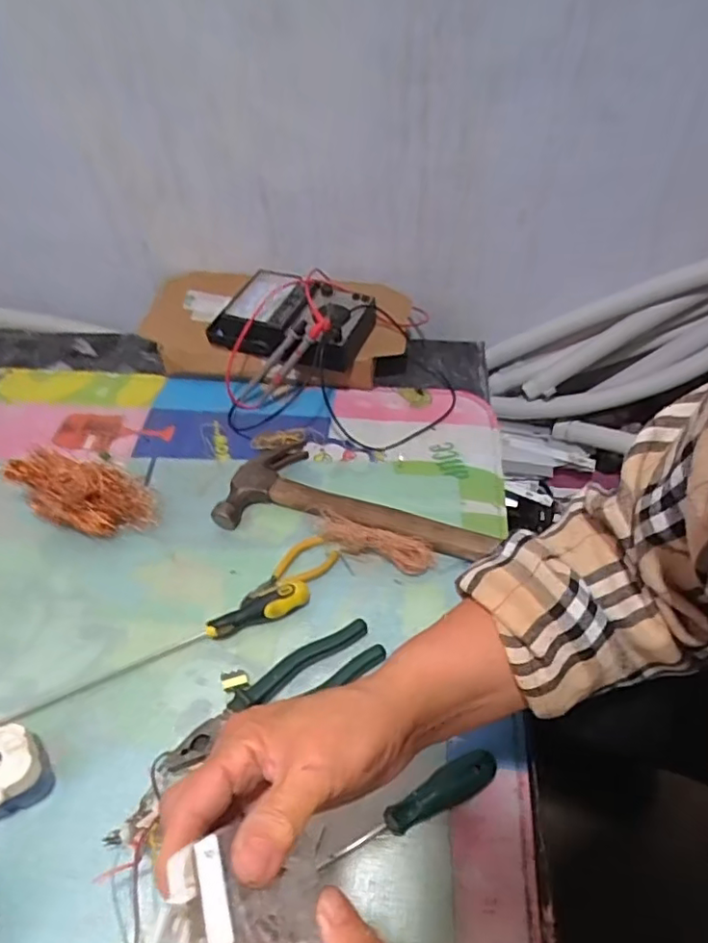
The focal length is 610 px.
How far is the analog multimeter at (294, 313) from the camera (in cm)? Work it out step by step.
Edges: (226, 305), (366, 340)
True span across the line of sight ≈ 17.5 cm
Span in the image = √((366 - 226)² + (340 - 305)²) = 144 px
Distance = focal length × true span / span in the image = 610 × 17.5 / 144 = 74.1 cm
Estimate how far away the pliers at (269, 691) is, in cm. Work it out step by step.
Edges: (159, 771), (359, 619)
True span across the line of sight ≈ 21.5 cm
Span in the image = √((359 - 159)² + (771 - 619)²) = 251 px
Distance = focal length × true span / span in the image = 610 × 21.5 / 251 = 52.3 cm
